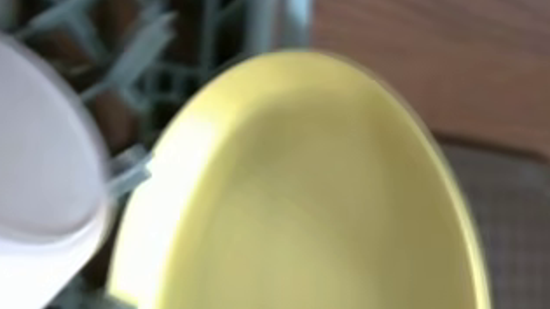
[request] delta depth pixel column 503, row 301 vs pixel column 226, row 233? (in m) Answer in JSON.
[reply] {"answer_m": 0.144}
[request] Less than 0.4 m between the lens and pixel column 315, row 285? Answer in JSON.
[reply] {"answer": true}
[request] What is the depth value of pixel column 367, row 178? (in m) Answer in JSON.
[reply] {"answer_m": 0.190}
[request] Give me the range from the camera to pixel column 371, row 294. (in m) Answer in JSON.
[reply] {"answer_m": 0.181}
[request] Farther one, pixel column 316, row 112 or pixel column 507, row 60? Answer in JSON.
[reply] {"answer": "pixel column 507, row 60"}
